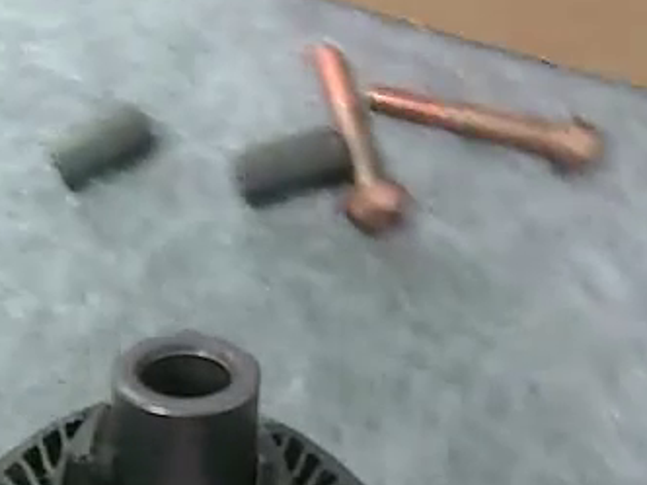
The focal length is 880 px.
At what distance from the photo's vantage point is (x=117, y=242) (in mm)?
283

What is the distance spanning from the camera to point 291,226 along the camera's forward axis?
0.288m

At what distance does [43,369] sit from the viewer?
10.31 inches

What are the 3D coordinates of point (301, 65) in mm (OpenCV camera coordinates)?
(-8, -63, 319)

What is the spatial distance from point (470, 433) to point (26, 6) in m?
0.224

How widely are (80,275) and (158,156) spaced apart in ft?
0.166

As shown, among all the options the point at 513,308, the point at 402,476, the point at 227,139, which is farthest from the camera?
the point at 227,139

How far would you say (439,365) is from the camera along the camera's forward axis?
0.267 meters

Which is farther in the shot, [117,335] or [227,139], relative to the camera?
[227,139]

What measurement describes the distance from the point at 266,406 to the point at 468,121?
11.6 centimetres

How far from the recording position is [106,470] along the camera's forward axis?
11.7 centimetres

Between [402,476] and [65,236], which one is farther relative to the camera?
[65,236]

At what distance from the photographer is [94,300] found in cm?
27.3

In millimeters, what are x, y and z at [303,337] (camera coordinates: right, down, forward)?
(-6, 29, 270)

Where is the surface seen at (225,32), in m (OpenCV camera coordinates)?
(-0.036, -0.077, 0.326)

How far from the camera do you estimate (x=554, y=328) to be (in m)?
0.274

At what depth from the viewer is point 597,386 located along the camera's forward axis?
0.266 metres

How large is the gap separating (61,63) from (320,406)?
15.9 centimetres

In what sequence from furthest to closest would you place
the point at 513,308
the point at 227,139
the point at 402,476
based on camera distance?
the point at 227,139 → the point at 513,308 → the point at 402,476

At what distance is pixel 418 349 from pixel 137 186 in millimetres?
108

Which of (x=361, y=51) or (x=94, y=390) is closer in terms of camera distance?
(x=94, y=390)

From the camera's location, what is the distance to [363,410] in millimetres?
260

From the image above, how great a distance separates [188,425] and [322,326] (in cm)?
16.2
